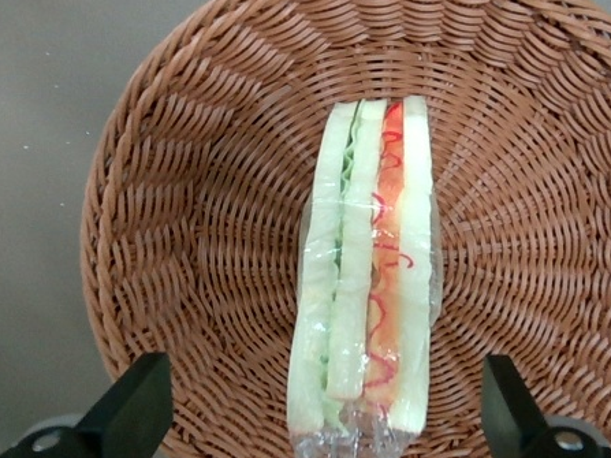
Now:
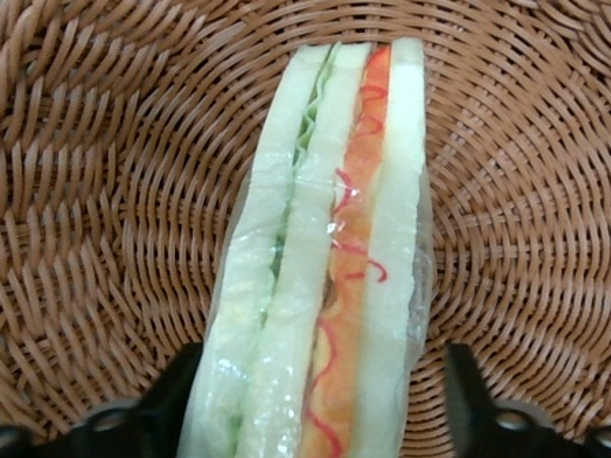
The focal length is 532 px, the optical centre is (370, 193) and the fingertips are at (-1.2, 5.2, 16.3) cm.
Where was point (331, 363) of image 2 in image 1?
[382, 320]
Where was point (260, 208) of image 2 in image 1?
[322, 223]
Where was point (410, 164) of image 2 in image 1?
[423, 188]
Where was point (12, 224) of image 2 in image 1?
[126, 244]
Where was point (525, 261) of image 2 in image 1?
[508, 255]
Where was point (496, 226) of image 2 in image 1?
[485, 229]
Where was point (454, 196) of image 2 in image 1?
[452, 208]
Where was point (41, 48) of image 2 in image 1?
[152, 115]
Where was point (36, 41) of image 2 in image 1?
[150, 110]
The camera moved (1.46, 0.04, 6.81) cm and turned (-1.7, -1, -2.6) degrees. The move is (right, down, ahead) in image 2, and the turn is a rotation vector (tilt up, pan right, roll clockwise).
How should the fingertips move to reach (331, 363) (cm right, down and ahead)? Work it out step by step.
Match in image 1: (382, 320)
Lens distortion: small
Without the rotation = (382, 320) rotated by (1.7, 1, 2.6) degrees = (386, 304)
Parallax in y = 304 - 363 = -59 px
Pixels from centre = 304 - 193 = 111 px
Depth = (focal length × move down - pixels from centre × move ahead) / parallax = (532 × 0.04 - 111 × 6.81) / (-59) = (21.28 - 755.91) / (-59) = -734.63 / (-59) = 12.5 cm
Right of the camera = (x - centre x) × depth / focal length = (331 - 370) × 12.5 / 532 = -0.9 cm
Down from the camera = (y - centre y) × depth / focal length = (363 - 193) × 12.5 / 532 = 4.0 cm
From the fingertips = (right, down, depth) - fingertips = (-0.9, 4.0, 12.5) - (-1.2, 5.2, 16.3) = (0.3, -1.2, -3.8) cm
Would closing now pinch that exact spot? no
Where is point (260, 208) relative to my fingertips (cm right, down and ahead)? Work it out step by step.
Match in image 1: (322, 223)
Lens distortion: small
Without the rotation = (322, 223) rotated by (1.7, 1, 2.6) degrees = (330, 205)
Parallax in x = 330 - 260 = 70 px
Pixels from centre = 330 - 370 = -40 px
Depth = (focal length × move right - pixels from centre × move ahead) / parallax = (532 × 1.46 - (-40) × 6.81) / 70 = (776.72 - (-272.4)) / 70 = 1049.12 / 70 = 15.0 cm
Right of the camera = (x - centre x) × depth / focal length = (260 - 370) × 15.0 / 532 = -3.1 cm
Down from the camera = (y - centre y) × depth / focal length = (208 - 193) × 15.0 / 532 = 0.4 cm
From the fingertips = (right, down, depth) - fingertips = (-3.1, 0.4, 15.0) - (-1.2, 5.2, 16.3) = (-1.9, -4.8, -1.3) cm
Would closing now pinch that exact spot? no
